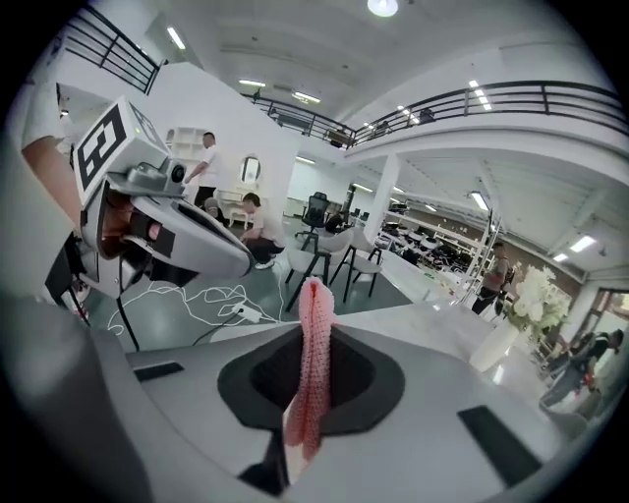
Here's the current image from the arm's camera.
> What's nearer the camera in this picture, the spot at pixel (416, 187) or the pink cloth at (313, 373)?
the pink cloth at (313, 373)
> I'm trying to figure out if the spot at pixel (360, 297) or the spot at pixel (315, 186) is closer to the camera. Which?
the spot at pixel (360, 297)
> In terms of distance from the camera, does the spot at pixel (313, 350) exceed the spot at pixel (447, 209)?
no
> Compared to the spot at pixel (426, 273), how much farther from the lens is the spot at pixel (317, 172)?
roughly 2.45 meters
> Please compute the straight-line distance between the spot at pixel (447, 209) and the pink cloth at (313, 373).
roughly 3.28 meters
